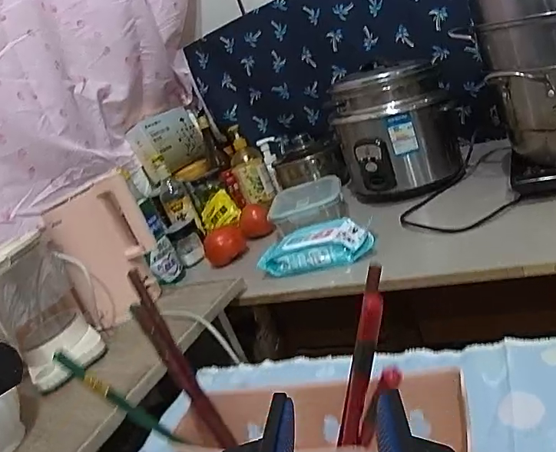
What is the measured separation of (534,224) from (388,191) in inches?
12.94

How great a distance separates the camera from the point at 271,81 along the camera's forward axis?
4.201ft

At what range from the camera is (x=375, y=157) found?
2.956 feet

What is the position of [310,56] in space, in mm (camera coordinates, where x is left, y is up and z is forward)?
(-76, 444, 1189)

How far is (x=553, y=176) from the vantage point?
2.247ft

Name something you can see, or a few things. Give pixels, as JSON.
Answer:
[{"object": "red chopstick", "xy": [362, 347]}]

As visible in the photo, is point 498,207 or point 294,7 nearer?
point 498,207

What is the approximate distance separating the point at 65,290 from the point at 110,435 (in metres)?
0.29

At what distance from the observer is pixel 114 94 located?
45.15 inches

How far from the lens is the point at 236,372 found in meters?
0.60

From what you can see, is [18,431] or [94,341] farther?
[94,341]

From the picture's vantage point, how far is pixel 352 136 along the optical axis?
36.37 inches

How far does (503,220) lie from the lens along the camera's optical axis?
27.18 inches

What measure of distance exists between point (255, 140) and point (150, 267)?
2.170ft

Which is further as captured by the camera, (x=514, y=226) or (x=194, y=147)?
(x=194, y=147)

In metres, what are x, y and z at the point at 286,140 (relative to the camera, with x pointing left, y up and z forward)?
(-0.021, 0.250, 1.378)

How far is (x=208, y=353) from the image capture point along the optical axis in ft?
2.29

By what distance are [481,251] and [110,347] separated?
592 millimetres
